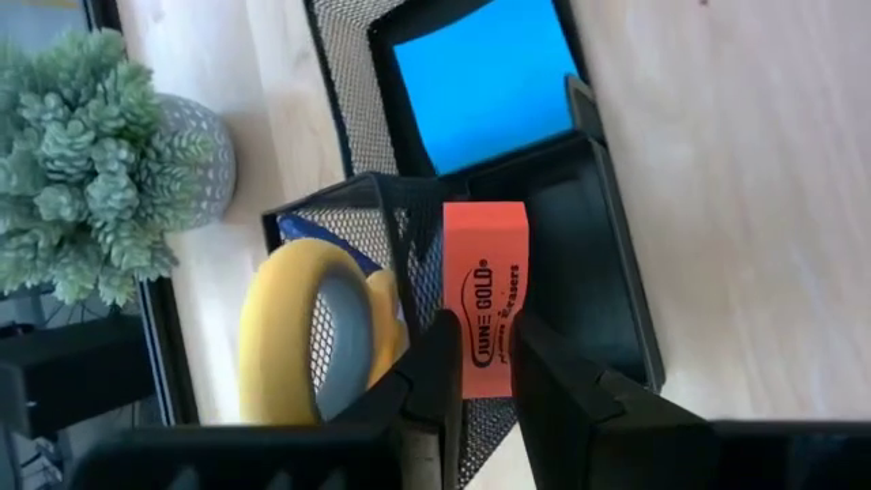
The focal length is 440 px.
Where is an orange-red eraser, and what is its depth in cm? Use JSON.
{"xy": [485, 294], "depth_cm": 10.3}
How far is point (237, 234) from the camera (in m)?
0.32
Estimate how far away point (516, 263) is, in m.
0.10
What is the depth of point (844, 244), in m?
0.15
